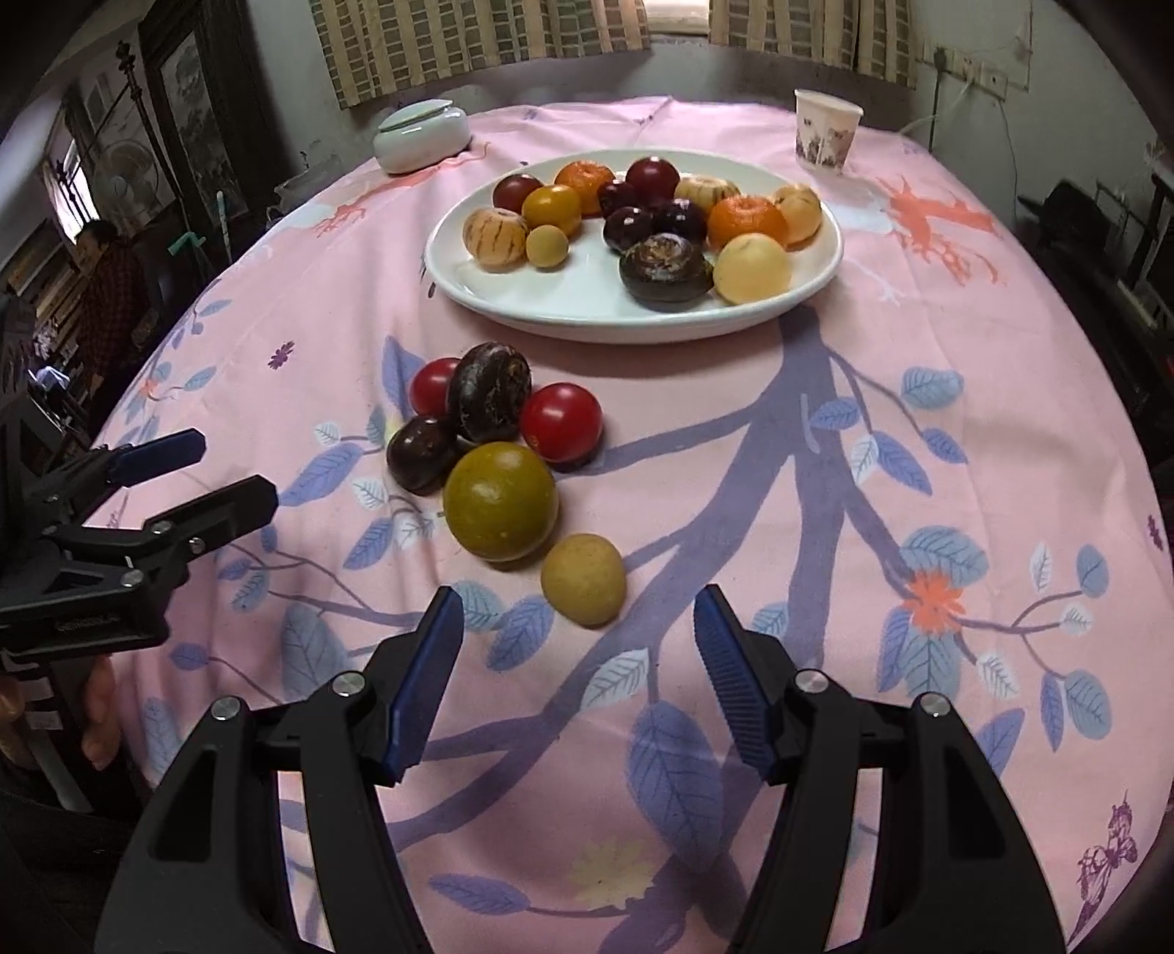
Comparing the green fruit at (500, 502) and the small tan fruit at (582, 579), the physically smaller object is the small tan fruit.
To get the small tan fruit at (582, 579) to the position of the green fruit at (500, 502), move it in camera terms 2.5 cm left, 2.2 cm up and 0.8 cm forward.
